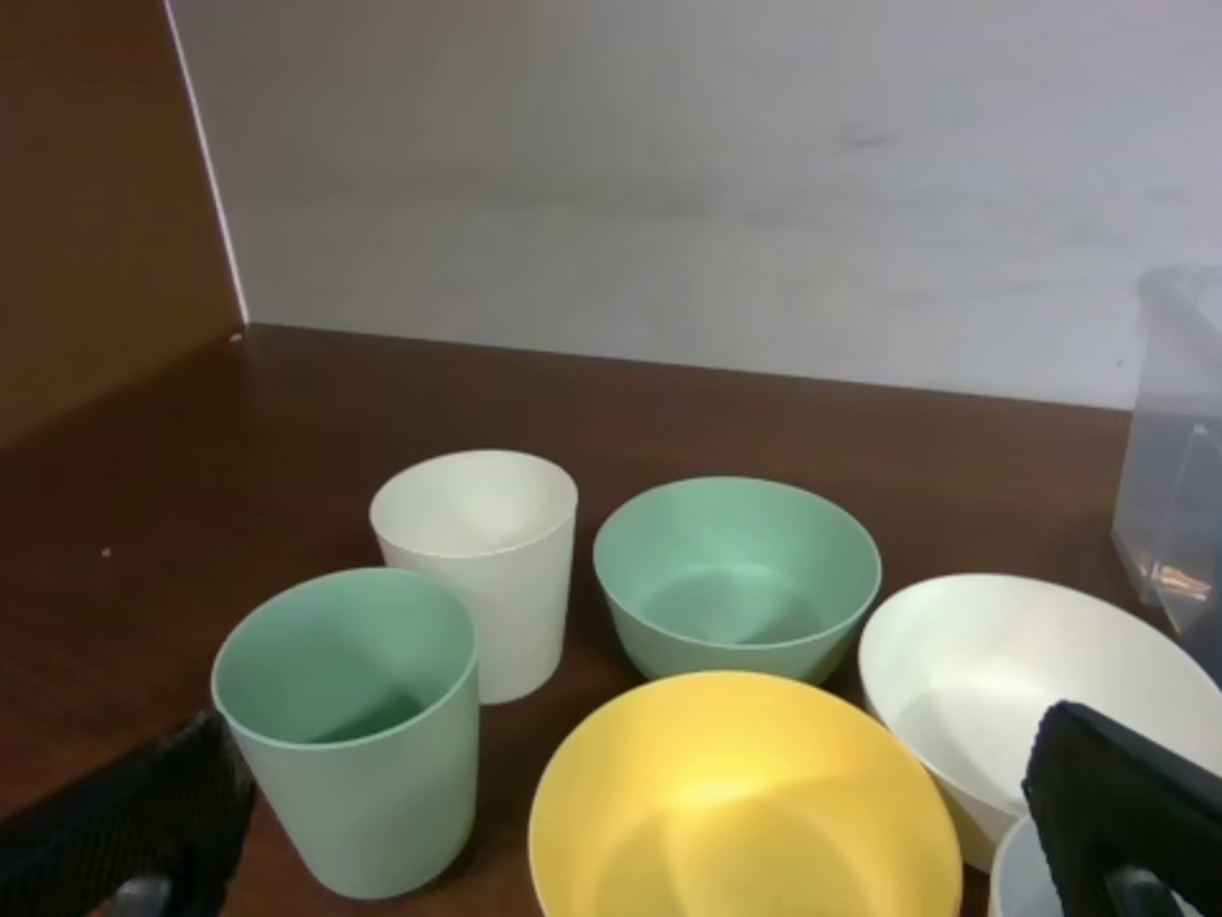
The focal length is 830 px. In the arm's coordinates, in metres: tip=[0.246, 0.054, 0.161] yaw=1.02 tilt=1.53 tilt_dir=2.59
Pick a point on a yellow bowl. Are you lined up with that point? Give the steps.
Yellow bowl: at (731, 803)
Spot straight below the gripper: below the picture
Error right in the picture ≈ 0.031 m
Error up in the picture ≈ 0.127 m
Picture right, in the arm's axes = (cos(yaw), sin(yaw)) = (cos(1.02), sin(1.02)) = (0.523, 0.852)
Picture up, in the arm's axes = (-sin(yaw), cos(yaw)) = (-0.852, 0.523)
Move = error right × picture right + error up × picture up = 0.031 × (0.523, 0.852) + 0.127 × (-0.852, 0.523) = (-0.092, 0.093) m
New position = tip + move = (0.246, 0.054) + (-0.092, 0.093) = (0.154, 0.147) m
Distance to move = √((-0.092)² + 0.093²) = 0.131 m
Lined up (within 0.02 m)? 0.131 ≥ 0.02, so no
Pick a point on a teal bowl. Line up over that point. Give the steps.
Teal bowl: at (737, 561)
Spot straight below the gripper: below the picture
Error right in the picture ≈ 0.045 m
Error up in the picture ≈ 0.268 m
Picture right, in the arm's axes = (cos(yaw), sin(yaw)) = (cos(1.02), sin(1.02)) = (0.523, 0.852)
Picture up, in the arm's axes = (-sin(yaw), cos(yaw)) = (-0.852, 0.523)
Move = error right × picture right + error up × picture up = 0.045 × (0.523, 0.852) + 0.268 × (-0.852, 0.523) = (-0.205, 0.179) m
New position = tip + move = (0.246, 0.054) + (-0.205, 0.179) = (0.041, 0.233) m
Distance to move = √((-0.205)² + 0.179²) = 0.272 m
Lined up before moving (within 0.02 m)? 0.272 ≥ 0.02, so no
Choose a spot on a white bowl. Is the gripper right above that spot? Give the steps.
White bowl: at (986, 648)
Spot straight below the gripper: below the picture
Error right in the picture ≈ 0.143 m
Error up in the picture ≈ 0.196 m
Picture right, in the arm's axes = (cos(yaw), sin(yaw)) = (cos(1.02), sin(1.02)) = (0.523, 0.852)
Picture up, in the arm's axes = (-sin(yaw), cos(yaw)) = (-0.852, 0.523)
Move = error right × picture right + error up × picture up = 0.143 × (0.523, 0.852) + 0.196 × (-0.852, 0.523) = (-0.092, 0.224) m
New position = tip + move = (0.246, 0.054) + (-0.092, 0.224) = (0.154, 0.278) m
Distance to move = √((-0.092)² + 0.224²) = 0.242 m
Lined up (within 0.02 m)? 0.242 ≥ 0.02, so no
